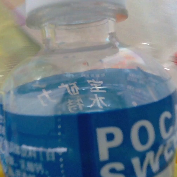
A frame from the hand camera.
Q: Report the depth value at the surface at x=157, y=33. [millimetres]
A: 334 millimetres.
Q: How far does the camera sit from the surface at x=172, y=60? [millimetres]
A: 298 millimetres.
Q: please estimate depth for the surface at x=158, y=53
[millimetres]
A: 317 millimetres.
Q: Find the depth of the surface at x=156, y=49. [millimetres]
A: 323 millimetres.
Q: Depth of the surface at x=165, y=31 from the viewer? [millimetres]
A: 326 millimetres.
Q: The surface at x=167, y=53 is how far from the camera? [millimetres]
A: 307 millimetres.
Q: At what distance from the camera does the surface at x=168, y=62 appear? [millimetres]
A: 300 millimetres.
